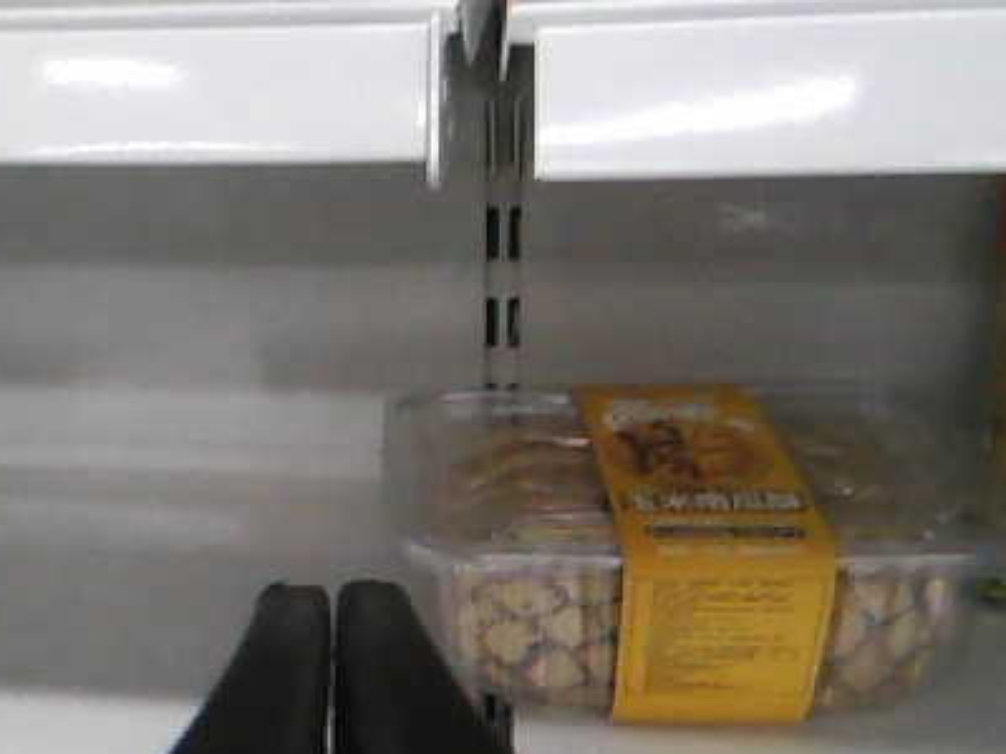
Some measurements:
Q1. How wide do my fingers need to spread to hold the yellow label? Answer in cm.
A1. 7.2

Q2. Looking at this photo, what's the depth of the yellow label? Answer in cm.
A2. 43.7

